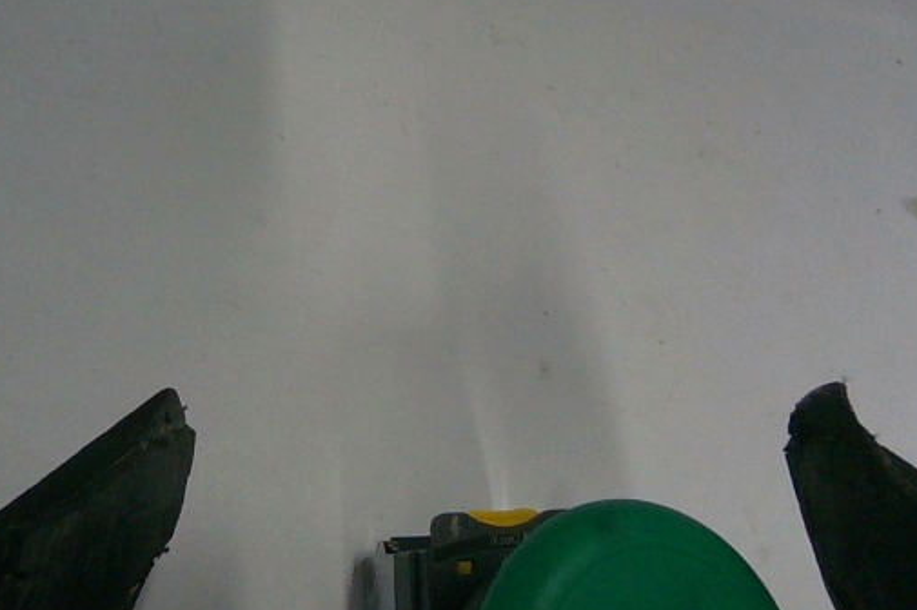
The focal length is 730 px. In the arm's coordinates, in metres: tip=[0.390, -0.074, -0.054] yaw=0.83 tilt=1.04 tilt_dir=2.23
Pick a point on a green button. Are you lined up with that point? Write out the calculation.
Green button: pixel (612, 601)
Going straight down, the gripper lands at: (405, 474)
Error right in the image ≈ 0.002 m
Error up in the image ≈ -0.025 m
Image right, in the arm's axes = (cos(yaw), sin(yaw)) = (cos(0.83), sin(0.83)) = (0.675, 0.738)
Image up, in the arm's axes = (-sin(yaw), cos(yaw)) = (-0.738, 0.675)
Move = error right × image right + error up × image up = 0.002 × (0.675, 0.738) + (-0.025) × (-0.738, 0.675) = (0.020, -0.015) m
Target = tip + move = (0.390, -0.074) + (0.020, -0.015) = (0.410, -0.089) m
Length of the move = √(0.020² + (-0.015)²) = 0.025 m
Lined up (within 0.02 m)? 0.025 ≥ 0.02, so no
